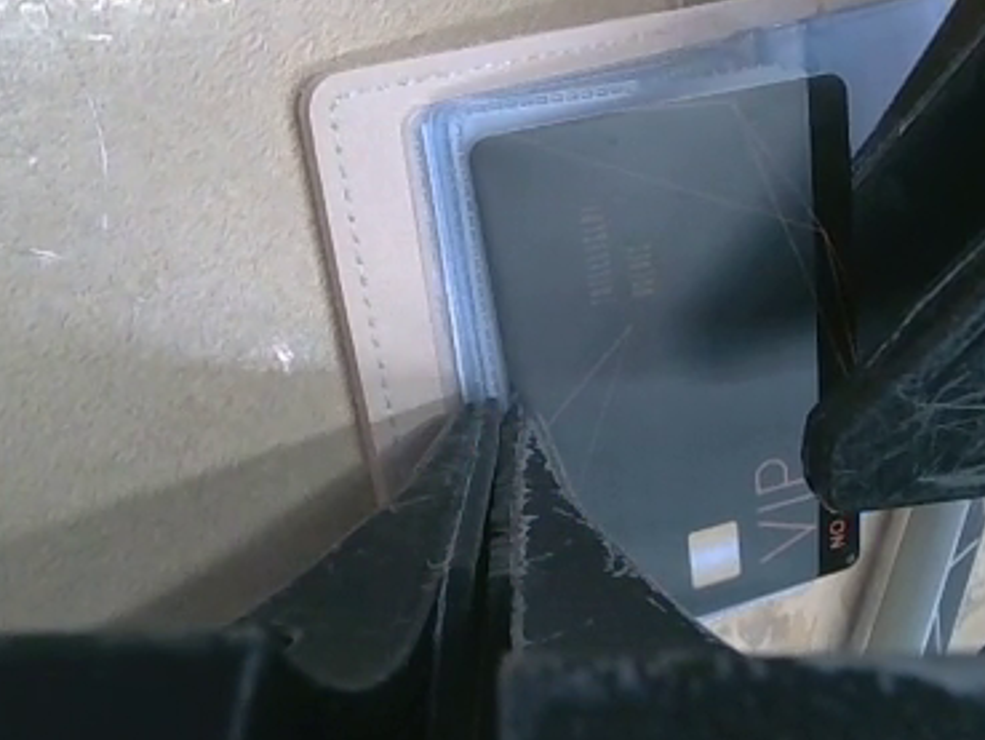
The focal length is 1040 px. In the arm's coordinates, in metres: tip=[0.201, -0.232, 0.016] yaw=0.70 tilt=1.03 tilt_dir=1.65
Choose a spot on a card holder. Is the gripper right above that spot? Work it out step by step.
Card holder: pixel (385, 215)
Where the gripper would land: (466, 426)
Offset right in the picture ~ -0.016 m
Offset up in the picture ~ 0.031 m
Picture right, in the arm's axes = (cos(yaw), sin(yaw)) = (cos(0.70), sin(0.70)) = (0.765, 0.644)
Picture up, in the arm's axes = (-sin(yaw), cos(yaw)) = (-0.644, 0.765)
Move = offset right * picture right + offset up * picture up = -0.016 * (0.765, 0.644) + 0.031 * (-0.644, 0.765) = (-0.032, 0.013) m
Goal = tip + move = (0.201, -0.232) + (-0.032, 0.013) = (0.169, -0.219) m
Distance to move = sqrt((-0.032)**2 + 0.013**2) = 0.035 m
Lined up (within 0.02 m)? 0.035 >= 0.02, so no
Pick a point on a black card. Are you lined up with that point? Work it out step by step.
Black card: pixel (633, 295)
Where the gripper would land: (466, 426)
Offset right in the picture ~ 0.016 m
Offset up in the picture ~ 0.019 m
Picture right, in the arm's axes = (cos(yaw), sin(yaw)) = (cos(0.70), sin(0.70)) = (0.765, 0.644)
Picture up, in the arm's axes = (-sin(yaw), cos(yaw)) = (-0.644, 0.765)
Move = offset right * picture right + offset up * picture up = 0.016 * (0.765, 0.644) + 0.019 * (-0.644, 0.765) = (0.000, 0.025) m
Goal = tip + move = (0.201, -0.232) + (0.000, 0.025) = (0.201, -0.207) m
Distance to move = sqrt(0.000**2 + 0.025**2) = 0.025 m
Lined up (within 0.02 m)? 0.025 >= 0.02, so no
